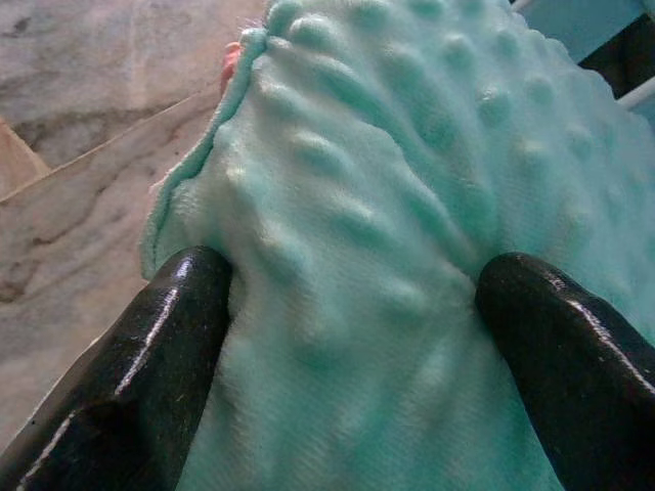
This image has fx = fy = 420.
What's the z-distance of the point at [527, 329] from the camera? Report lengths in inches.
3.2 inches
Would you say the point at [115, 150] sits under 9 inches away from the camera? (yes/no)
no
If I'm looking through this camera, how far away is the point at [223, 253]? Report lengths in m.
0.092 meters
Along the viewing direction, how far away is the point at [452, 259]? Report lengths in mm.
98 millimeters
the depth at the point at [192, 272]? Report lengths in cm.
8.1 centimeters
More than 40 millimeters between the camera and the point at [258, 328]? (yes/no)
yes
